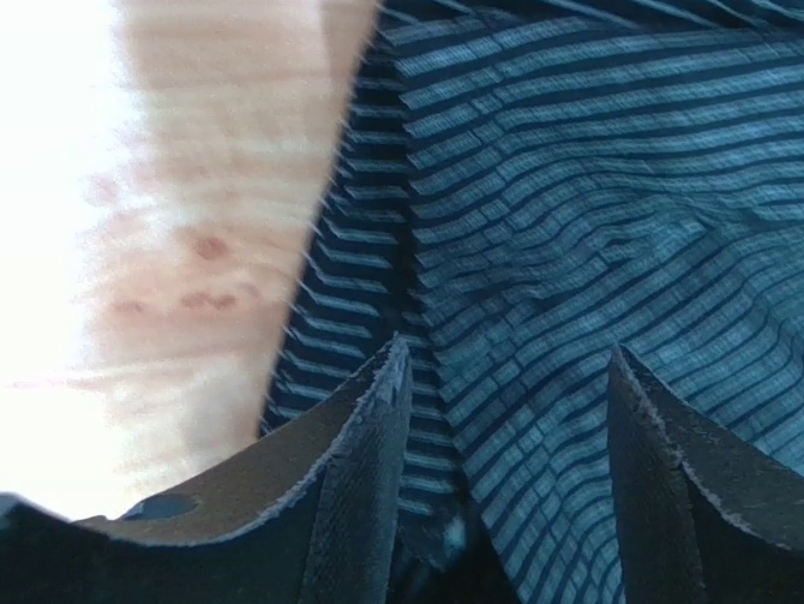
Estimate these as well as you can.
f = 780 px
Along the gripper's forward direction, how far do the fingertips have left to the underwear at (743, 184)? 4.4 cm.
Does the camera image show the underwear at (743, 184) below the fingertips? No.
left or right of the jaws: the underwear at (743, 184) Right.
